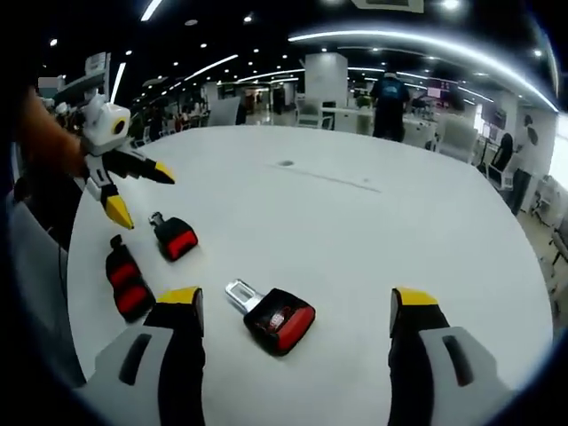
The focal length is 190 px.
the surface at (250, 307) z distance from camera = 15.5 cm
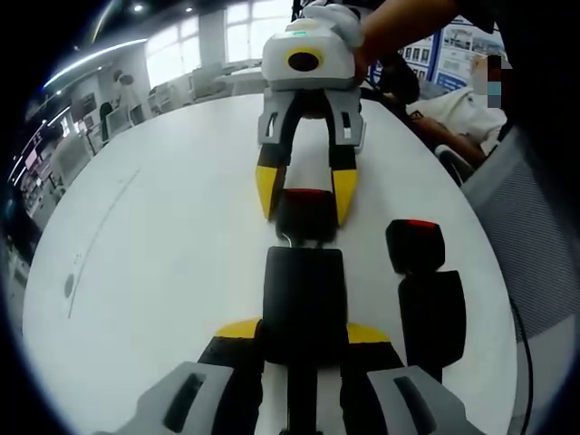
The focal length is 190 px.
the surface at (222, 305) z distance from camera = 13.0 cm
